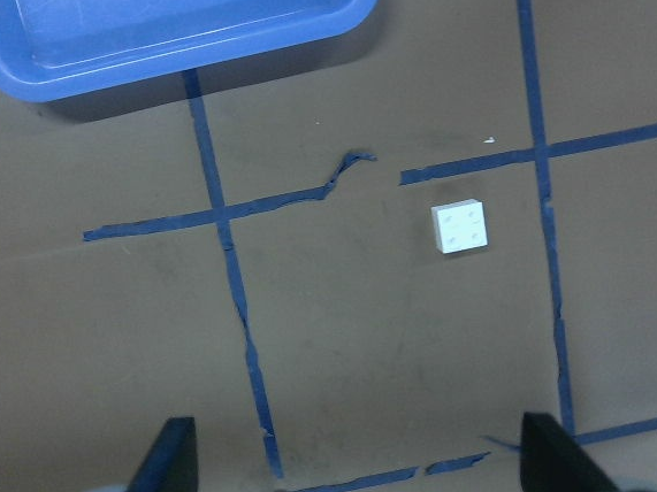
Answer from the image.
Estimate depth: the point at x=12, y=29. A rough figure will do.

35 centimetres

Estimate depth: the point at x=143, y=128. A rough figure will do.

37 centimetres

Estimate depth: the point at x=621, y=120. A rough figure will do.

39 centimetres

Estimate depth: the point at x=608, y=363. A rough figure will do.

43 centimetres

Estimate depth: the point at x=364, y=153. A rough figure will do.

38 centimetres

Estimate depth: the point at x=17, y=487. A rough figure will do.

43 centimetres

